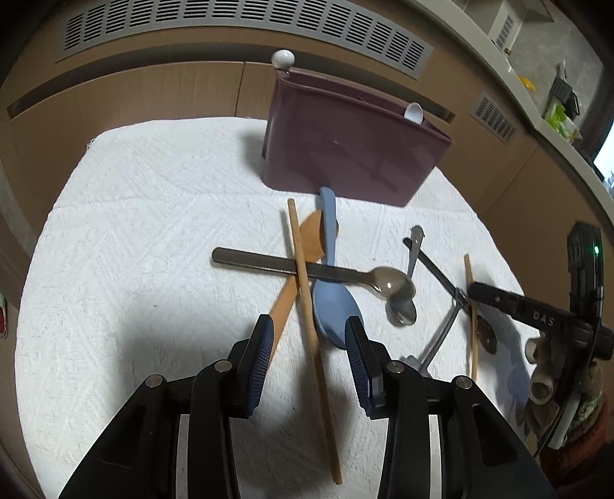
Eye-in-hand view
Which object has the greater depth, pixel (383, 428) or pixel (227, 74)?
pixel (227, 74)
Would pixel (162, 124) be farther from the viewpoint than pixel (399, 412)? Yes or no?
yes
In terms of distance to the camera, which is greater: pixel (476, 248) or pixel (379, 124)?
pixel (476, 248)
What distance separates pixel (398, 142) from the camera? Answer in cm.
around 19.1 centimeters
